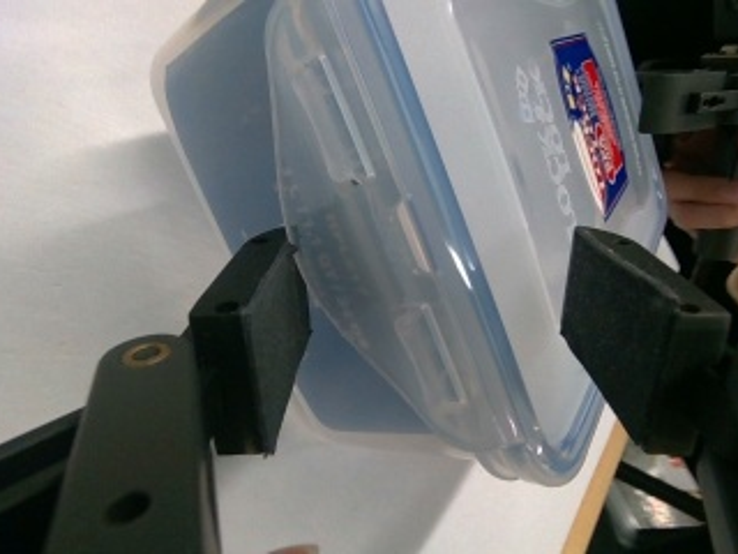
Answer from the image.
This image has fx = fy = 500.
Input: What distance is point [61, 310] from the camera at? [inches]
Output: 4.4 inches
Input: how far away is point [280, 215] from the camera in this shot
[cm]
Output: 10.3 centimeters
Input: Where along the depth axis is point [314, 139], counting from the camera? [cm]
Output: 8.5 centimeters
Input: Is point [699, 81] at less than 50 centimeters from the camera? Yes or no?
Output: Yes
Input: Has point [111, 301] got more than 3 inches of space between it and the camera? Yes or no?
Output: Yes
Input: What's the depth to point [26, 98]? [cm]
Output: 12.5 centimeters
